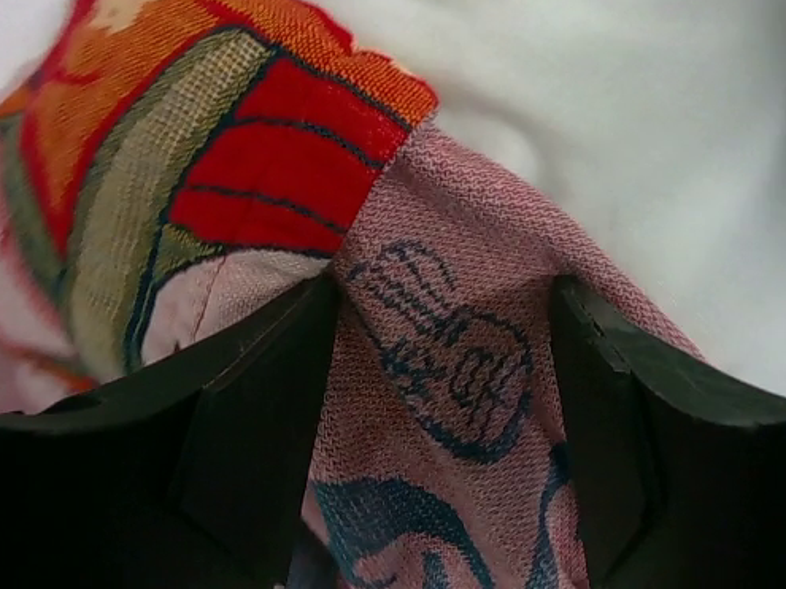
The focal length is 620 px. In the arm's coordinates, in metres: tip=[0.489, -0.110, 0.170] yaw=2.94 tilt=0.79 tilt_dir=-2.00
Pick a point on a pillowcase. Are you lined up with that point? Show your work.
Pillowcase: at (429, 354)
Where the gripper would land if lowered straight down: (440, 287)
Offset right in the image ≈ -0.004 m
Offset up in the image ≈ -0.013 m
Image right, in the arm's axes = (cos(yaw), sin(yaw)) = (cos(2.94), sin(2.94)) = (-0.980, 0.200)
Image up, in the arm's axes = (-sin(yaw), cos(yaw)) = (-0.200, -0.980)
Move = offset right · image right + offset up · image up = -0.004 · (-0.980, 0.200) + (-0.013) · (-0.200, -0.980) = (0.007, 0.012) m
Target = tip + move = (0.489, -0.110) + (0.007, 0.012) = (0.496, -0.098) m
Length of the move = √(0.007² + 0.012²) = 0.014 m
Lined up (within 0.02 m)? 0.014 < 0.02, so yes
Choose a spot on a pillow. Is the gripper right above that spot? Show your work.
Pillow: at (667, 69)
Where the gripper would land if lowered straight down: (440, 287)
Offset right in the image ≈ 0.070 m
Offset up in the image ≈ 0.055 m
Image right, in the arm's axes = (cos(yaw), sin(yaw)) = (cos(2.94), sin(2.94)) = (-0.980, 0.200)
Image up, in the arm's axes = (-sin(yaw), cos(yaw)) = (-0.200, -0.980)
Move = offset right · image right + offset up · image up = 0.070 · (-0.980, 0.200) + 0.055 · (-0.200, -0.980) = (-0.080, -0.040) m
Target = tip + move = (0.489, -0.110) + (-0.080, -0.040) = (0.409, -0.150) m
Length of the move = √((-0.080)² + (-0.040)²) = 0.089 m
Lined up (within 0.02 m)? 0.089 ≥ 0.02, so no
